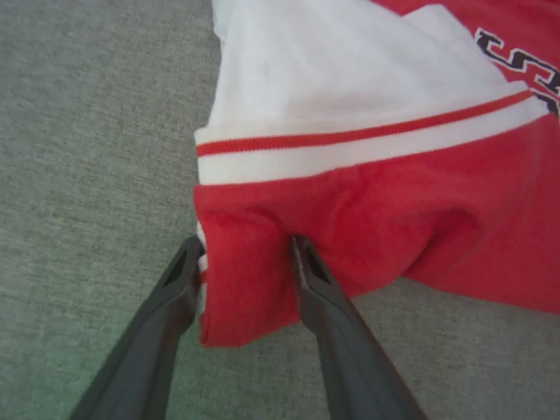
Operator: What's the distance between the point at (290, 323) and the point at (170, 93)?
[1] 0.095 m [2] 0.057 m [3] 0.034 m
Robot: 1
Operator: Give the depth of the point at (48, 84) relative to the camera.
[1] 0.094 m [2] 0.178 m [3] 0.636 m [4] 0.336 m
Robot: 1
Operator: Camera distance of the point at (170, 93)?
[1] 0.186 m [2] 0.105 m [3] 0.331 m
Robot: 2
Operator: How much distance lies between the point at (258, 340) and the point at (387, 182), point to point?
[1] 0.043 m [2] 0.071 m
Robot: 2
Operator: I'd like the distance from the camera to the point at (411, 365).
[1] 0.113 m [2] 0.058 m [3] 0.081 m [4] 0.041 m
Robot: 1
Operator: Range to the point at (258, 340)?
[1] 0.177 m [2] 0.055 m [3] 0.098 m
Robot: 3
